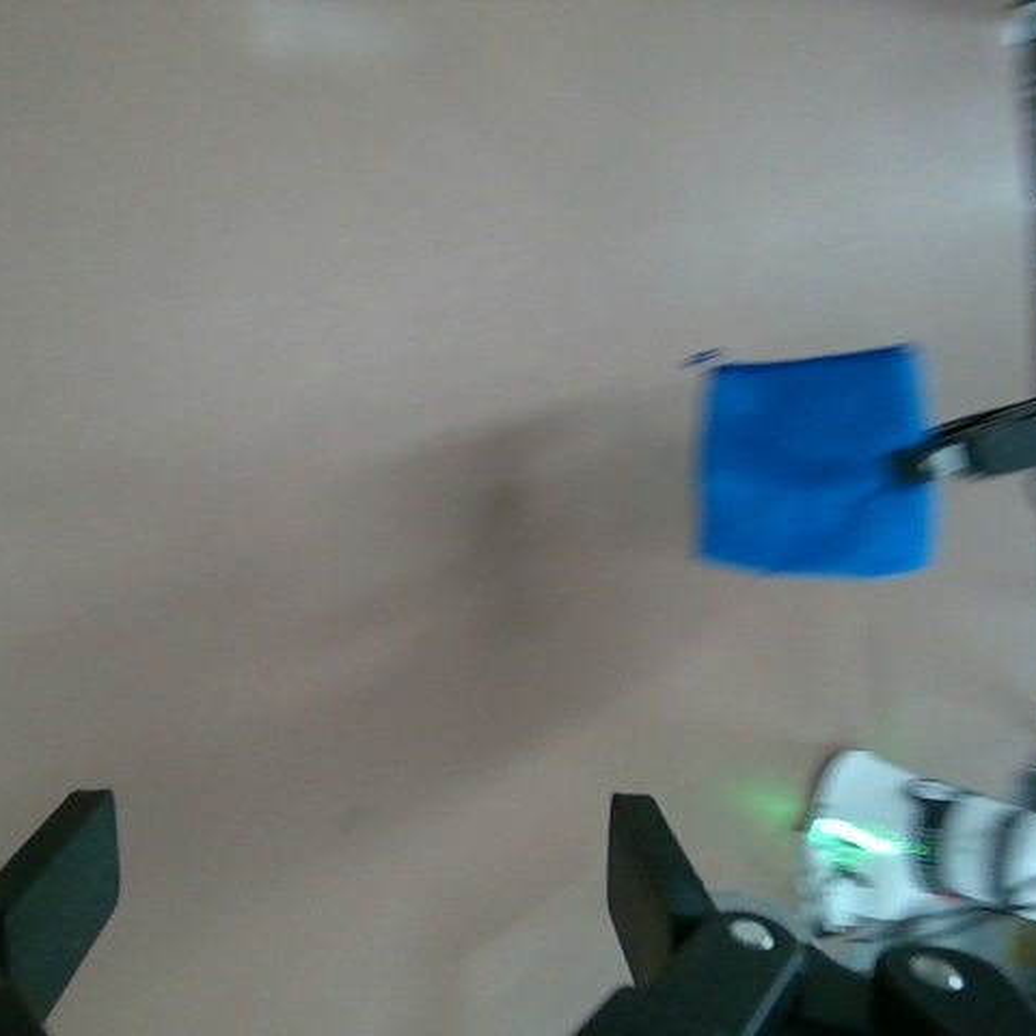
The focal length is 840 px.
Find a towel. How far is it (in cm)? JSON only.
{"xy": [814, 465], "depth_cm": 53.7}
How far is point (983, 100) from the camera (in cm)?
124.9
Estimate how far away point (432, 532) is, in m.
0.708
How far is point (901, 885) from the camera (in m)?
0.992
